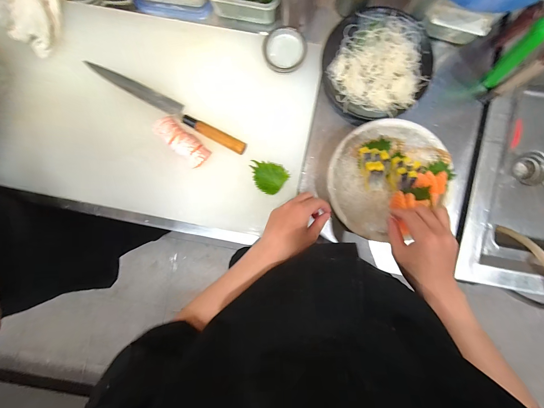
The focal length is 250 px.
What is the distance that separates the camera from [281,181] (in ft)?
1.59

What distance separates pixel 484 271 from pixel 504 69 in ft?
1.27

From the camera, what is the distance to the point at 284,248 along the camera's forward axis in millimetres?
368

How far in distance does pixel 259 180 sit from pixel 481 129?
18.15 inches

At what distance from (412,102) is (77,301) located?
1784 millimetres

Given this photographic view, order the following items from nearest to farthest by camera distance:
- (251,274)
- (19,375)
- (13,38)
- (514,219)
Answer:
(251,274)
(13,38)
(514,219)
(19,375)

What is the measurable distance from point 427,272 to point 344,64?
40.3cm

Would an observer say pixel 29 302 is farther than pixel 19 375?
No

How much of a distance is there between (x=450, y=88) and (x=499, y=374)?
500 mm

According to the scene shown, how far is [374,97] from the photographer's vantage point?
0.48 metres

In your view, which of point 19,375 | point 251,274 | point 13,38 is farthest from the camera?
point 19,375

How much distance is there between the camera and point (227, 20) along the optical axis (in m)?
0.52

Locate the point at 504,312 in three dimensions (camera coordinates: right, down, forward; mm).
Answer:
(1291, 600, 1368)

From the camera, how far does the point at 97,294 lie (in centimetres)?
142.6

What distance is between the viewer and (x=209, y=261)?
53.32 inches

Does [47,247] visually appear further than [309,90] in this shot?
Yes

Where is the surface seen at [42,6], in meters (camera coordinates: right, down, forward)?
(-0.445, -0.383, 0.478)

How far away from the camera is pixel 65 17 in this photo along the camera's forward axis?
19.24 inches

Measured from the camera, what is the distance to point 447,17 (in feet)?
1.37

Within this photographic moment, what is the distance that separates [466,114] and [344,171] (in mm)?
286

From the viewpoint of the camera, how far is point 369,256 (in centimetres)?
52.2

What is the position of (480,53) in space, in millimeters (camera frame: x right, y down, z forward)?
(425, -306, 502)
